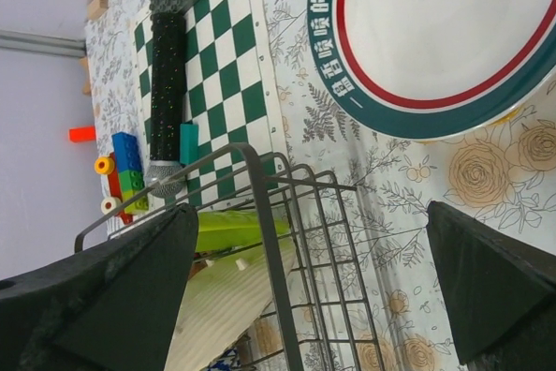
Relative to the gripper, the teal-rimmed white plate @ (x=451, y=14) is on the right.
The teal-rimmed white plate @ (x=451, y=14), as compared with the dish rack @ (x=311, y=349), is found further to the right in the image.
In this shot, the vertical image direction of the teal-rimmed white plate @ (x=451, y=14) with respect to the dish rack @ (x=311, y=349) is up.
